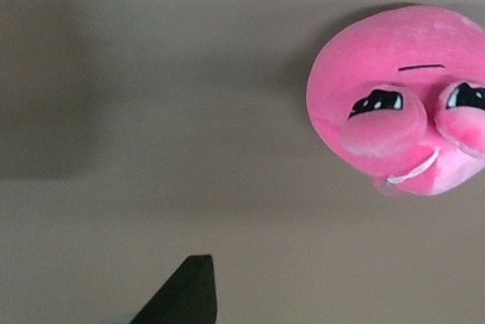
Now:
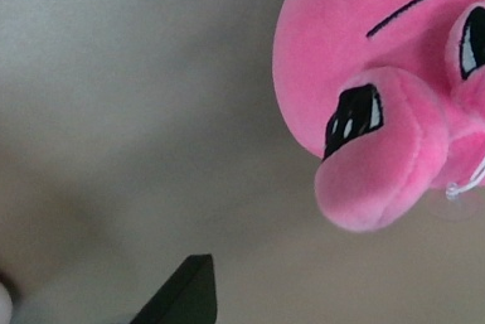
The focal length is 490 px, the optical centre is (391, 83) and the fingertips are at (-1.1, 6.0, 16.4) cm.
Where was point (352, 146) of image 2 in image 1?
[381, 111]
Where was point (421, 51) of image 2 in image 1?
[425, 90]
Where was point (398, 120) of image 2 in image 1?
[408, 111]
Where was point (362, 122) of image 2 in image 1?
[388, 104]
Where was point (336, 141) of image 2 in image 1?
[368, 108]
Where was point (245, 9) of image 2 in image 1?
[306, 17]
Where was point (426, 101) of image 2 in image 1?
[423, 111]
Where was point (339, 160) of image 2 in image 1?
[371, 115]
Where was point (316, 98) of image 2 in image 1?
[350, 88]
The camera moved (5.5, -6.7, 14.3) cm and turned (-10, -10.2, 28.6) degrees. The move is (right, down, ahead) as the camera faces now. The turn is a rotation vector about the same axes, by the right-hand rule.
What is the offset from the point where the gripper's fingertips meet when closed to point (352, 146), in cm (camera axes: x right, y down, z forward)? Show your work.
Same point in image 1: (381, 111)
Lens distortion: small
Without the rotation = (381, 111) rotated by (10, 10.2, -28.6) degrees = (459, 8)
Parallax in y = 8 − 146 = -138 px
Pixels from centre = 8 − 83 = -75 px
Depth = (focal length × move down − pixels from centre × move ahead) ÷ parallax = (490 × (-6.7) − (-75) × 14.3) ÷ (-138) = (-3283 − (-1072.5)) ÷ (-138) = -2210.5 ÷ (-138) = 16.0 cm
Right of the camera = (x − centre x) × depth ÷ focal length = (352 − 391) × 16.0 ÷ 490 = -1.3 cm
Down from the camera = (y − centre y) × depth ÷ focal length = (146 − 83) × 16.0 ÷ 490 = 2.1 cm
Offset = (right, down, depth) − fingertips = (-1.3, 2.1, 16.0) − (-1.1, 6.0, 16.4) = (-0.2, -3.9, -0.4) cm
Between the fingers? no
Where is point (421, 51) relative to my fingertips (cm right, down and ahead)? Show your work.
Same point in image 1: (425, 90)
Lens distortion: small
Without the rotation = (425, 90) rotated by (10, 10.2, -28.6) degrees = (490, -34)
Parallax in y = -34 − 51 = -85 px
Pixels from centre = -34 − 83 = -117 px
Depth = (focal length × move down − pixels from centre × move ahead) ÷ parallax = (490 × (-6.7) − (-117) × 14.3) ÷ (-85) = (-3283 − (-1673.1)) ÷ (-85) = -1609.9 ÷ (-85) = 18.9 cm
Right of the camera = (x − centre x) × depth ÷ focal length = (421 − 391) × 18.9 ÷ 490 = 1.2 cm
Down from the camera = (y − centre y) × depth ÷ focal length = (51 − 83) × 18.9 ÷ 490 = -1.2 cm
Offset = (right, down, depth) − fingertips = (1.2, -1.2, 18.9) − (-1.1, 6.0, 16.4) = (2.3, -7.2, 2.5) cm
Between the fingers? no
